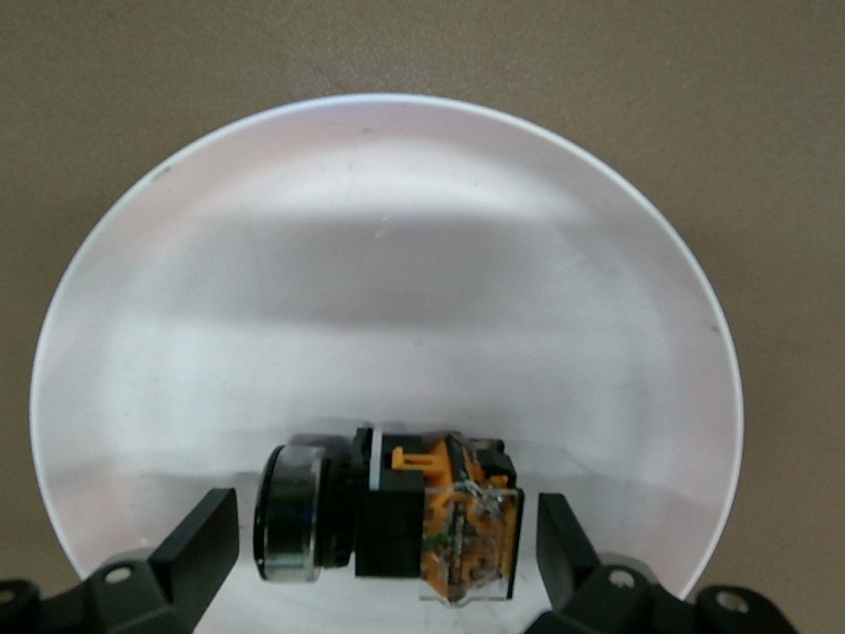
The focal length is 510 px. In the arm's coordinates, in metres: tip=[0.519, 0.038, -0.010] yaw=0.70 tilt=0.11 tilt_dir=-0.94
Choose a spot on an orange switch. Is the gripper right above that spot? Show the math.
Orange switch: pixel (396, 513)
Spot straight below the gripper: (392, 505)
Error right in the picture ≈ 0.004 m
Error up in the picture ≈ 0.019 m
Picture right, in the arm's axes = (cos(yaw), sin(yaw)) = (cos(0.70), sin(0.70)) = (0.765, 0.644)
Picture up, in the arm's axes = (-sin(yaw), cos(yaw)) = (-0.644, 0.765)
Move = error right * picture right + error up * picture up = 0.004 * (0.765, 0.644) + 0.019 * (-0.644, 0.765) = (-0.009, 0.017) m
Target = tip + move = (0.519, 0.038) + (-0.009, 0.017) = (0.510, 0.055) m
Length of the move = sqrt((-0.009)^2 + 0.017^2) = 0.019 m
Lined up (within 0.02 m)? 0.019 < 0.02, so yes
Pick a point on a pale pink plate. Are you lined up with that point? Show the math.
Pale pink plate: pixel (383, 264)
Spot straight below the gripper: (392, 505)
Error right in the picture ≈ 0.000 m
Error up in the picture ≈ 0.078 m
Picture right, in the arm's axes = (cos(yaw), sin(yaw)) = (cos(0.70), sin(0.70)) = (0.765, 0.644)
Picture up, in the arm's axes = (-sin(yaw), cos(yaw)) = (-0.644, 0.765)
Move = error right * picture right + error up * picture up = 0.000 * (0.765, 0.644) + 0.078 * (-0.644, 0.765) = (-0.050, 0.060) m
Target = tip + move = (0.519, 0.038) + (-0.050, 0.060) = (0.469, 0.098) m
Length of the move = sqrt((-0.050)^2 + 0.060^2) = 0.078 m
Lined up (within 0.02 m)? 0.078 >= 0.02, so no
